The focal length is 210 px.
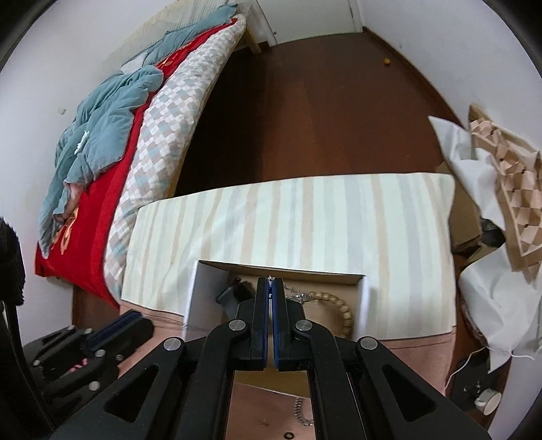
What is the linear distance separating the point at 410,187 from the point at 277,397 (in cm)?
32.9

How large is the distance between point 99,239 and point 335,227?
48.4 centimetres

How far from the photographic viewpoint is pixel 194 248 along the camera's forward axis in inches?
12.15

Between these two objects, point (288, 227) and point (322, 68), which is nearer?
point (288, 227)

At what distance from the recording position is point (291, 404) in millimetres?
194

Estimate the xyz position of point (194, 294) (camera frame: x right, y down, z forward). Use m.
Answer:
(-0.083, 0.071, 0.214)

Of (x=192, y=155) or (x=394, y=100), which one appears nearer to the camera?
(x=394, y=100)

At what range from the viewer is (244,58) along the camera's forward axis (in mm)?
1488

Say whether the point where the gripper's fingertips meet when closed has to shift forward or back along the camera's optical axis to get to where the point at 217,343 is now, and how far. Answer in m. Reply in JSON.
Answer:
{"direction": "back", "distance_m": 0.063}

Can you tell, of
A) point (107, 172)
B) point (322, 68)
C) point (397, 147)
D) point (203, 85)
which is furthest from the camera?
point (322, 68)

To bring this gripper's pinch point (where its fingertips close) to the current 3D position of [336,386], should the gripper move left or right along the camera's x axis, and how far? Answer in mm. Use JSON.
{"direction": "right", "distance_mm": 19}

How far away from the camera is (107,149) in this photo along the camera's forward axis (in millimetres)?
446

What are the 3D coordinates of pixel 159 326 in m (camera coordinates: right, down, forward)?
(-0.185, 0.162, 0.291)

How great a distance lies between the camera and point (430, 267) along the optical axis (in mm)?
195

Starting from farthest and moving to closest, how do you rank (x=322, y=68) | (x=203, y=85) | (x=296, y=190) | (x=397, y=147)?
(x=322, y=68) > (x=397, y=147) > (x=203, y=85) > (x=296, y=190)

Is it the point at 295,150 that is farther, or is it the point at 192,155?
the point at 192,155

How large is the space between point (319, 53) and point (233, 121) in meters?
0.930

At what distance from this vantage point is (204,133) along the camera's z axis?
3.828 ft

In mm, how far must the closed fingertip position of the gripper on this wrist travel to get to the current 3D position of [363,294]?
84

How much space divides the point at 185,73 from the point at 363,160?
80.6 centimetres

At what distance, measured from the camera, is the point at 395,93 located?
0.806 metres

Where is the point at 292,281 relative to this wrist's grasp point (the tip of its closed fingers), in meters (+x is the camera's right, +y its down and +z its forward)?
(0.027, 0.026, 0.118)

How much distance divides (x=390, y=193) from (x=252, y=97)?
4.058 feet

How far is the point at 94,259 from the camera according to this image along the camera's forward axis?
34.7 cm

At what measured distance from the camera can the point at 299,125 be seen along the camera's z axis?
92.8 centimetres

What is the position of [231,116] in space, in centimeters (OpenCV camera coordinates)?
(-23.2, -70.0, 113.7)

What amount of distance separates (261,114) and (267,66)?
68.5 cm
